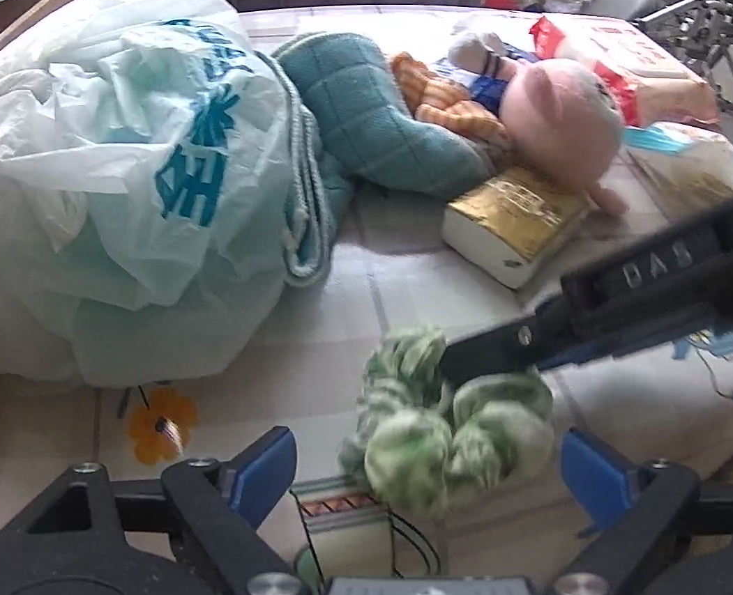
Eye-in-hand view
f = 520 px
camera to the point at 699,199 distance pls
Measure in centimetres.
31.1 cm
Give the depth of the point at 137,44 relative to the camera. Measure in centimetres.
18.5 cm
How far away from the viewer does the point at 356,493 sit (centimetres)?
19.6 cm
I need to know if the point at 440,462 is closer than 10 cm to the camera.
no
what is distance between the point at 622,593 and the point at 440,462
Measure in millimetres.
99 mm
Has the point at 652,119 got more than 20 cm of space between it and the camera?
yes
